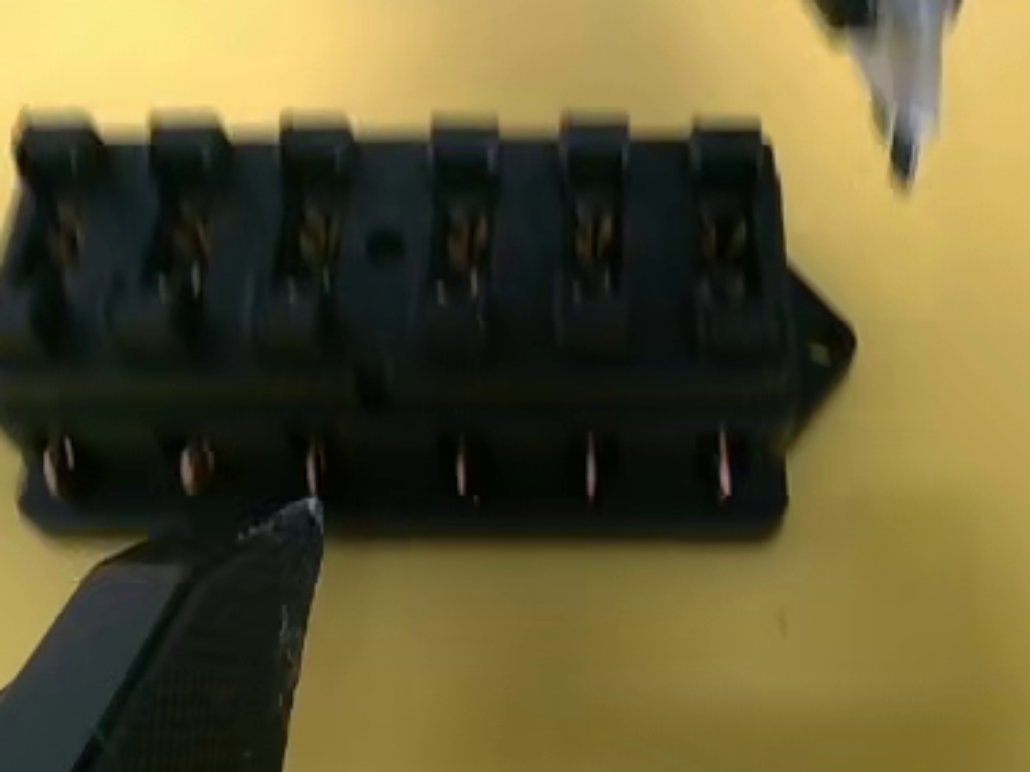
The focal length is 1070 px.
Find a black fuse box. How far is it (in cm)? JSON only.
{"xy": [456, 329], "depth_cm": 11.3}
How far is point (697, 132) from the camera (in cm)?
12.3
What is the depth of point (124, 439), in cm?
12.2
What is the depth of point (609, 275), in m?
0.12
